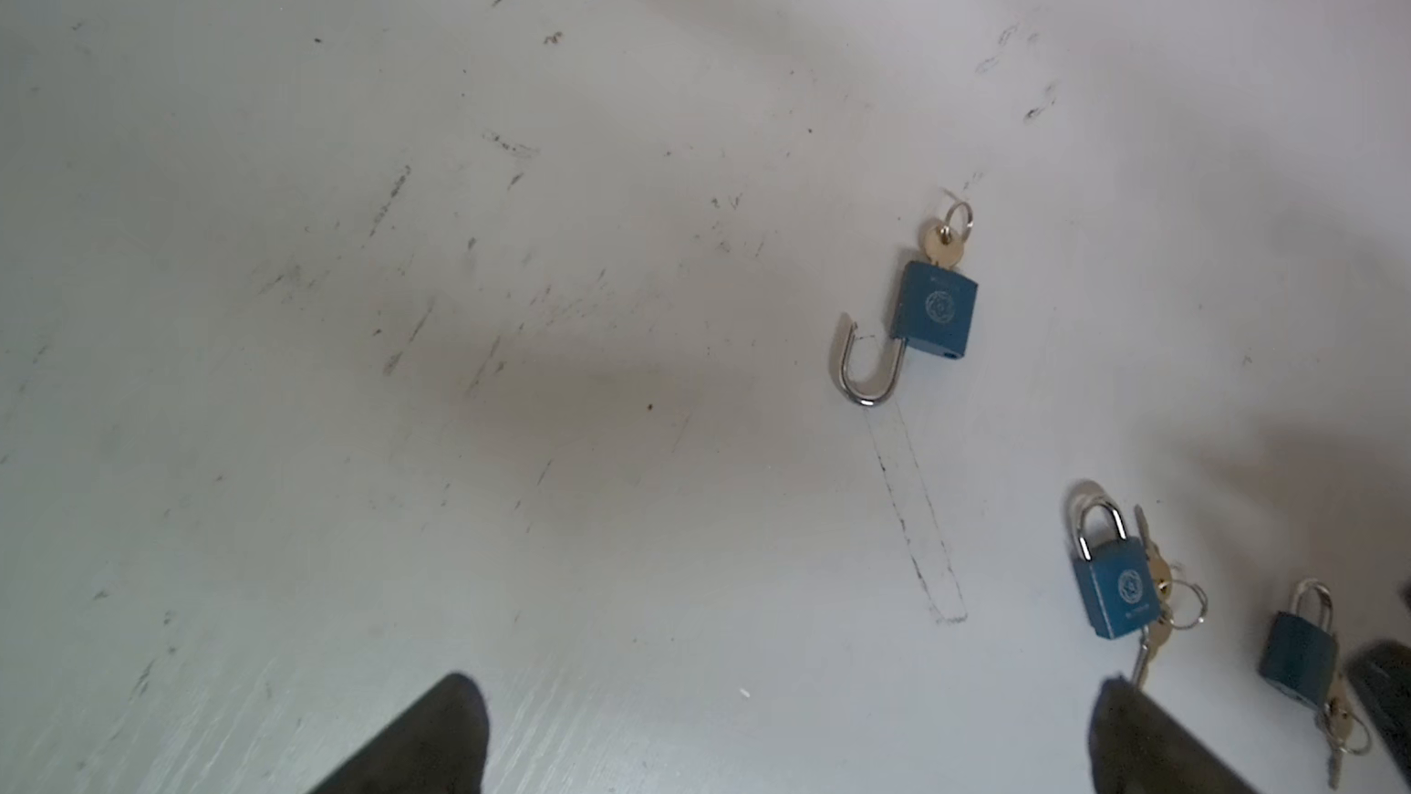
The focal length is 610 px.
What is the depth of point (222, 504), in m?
0.144
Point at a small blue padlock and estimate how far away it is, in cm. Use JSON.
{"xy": [1299, 659], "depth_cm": 22.0}
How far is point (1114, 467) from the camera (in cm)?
22.0
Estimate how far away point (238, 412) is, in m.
0.148
